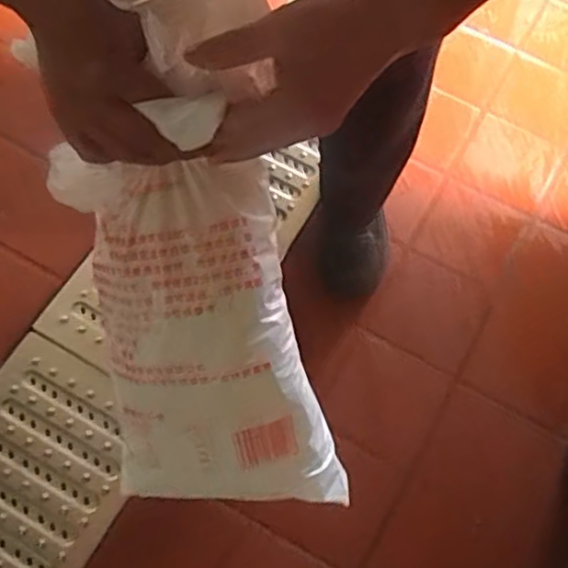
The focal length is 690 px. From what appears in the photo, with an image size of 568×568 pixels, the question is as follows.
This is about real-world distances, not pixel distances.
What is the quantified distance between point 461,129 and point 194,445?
807mm

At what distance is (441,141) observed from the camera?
112.1 cm

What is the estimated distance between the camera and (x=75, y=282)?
3.254 ft

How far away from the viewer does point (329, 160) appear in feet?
3.216

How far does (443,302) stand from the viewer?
100.6cm

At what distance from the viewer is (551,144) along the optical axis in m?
1.117

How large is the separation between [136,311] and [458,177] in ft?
2.455

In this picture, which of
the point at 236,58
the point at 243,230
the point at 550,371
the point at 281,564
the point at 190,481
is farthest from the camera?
the point at 550,371

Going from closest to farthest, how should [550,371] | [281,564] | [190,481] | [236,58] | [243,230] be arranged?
[236,58], [243,230], [190,481], [281,564], [550,371]

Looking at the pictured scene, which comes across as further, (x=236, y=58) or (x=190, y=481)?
(x=190, y=481)

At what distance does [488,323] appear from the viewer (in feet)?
3.254

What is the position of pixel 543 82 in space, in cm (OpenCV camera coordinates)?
(44.2, -34.3, 116.8)

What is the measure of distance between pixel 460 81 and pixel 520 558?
75.8 centimetres

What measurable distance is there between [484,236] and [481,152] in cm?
15.6

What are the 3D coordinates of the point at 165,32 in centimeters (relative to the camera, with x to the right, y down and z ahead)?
(-6.6, -14.0, 38.7)

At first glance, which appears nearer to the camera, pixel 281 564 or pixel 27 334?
pixel 281 564

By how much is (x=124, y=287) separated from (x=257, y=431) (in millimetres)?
144

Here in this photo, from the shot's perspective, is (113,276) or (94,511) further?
(94,511)

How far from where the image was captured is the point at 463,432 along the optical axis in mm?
927

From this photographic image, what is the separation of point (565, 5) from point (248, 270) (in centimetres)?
106.8

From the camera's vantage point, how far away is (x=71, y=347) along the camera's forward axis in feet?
3.121

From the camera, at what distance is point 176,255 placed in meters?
0.460

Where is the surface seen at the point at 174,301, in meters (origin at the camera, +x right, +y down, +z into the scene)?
(-0.075, 0.012, 0.469)
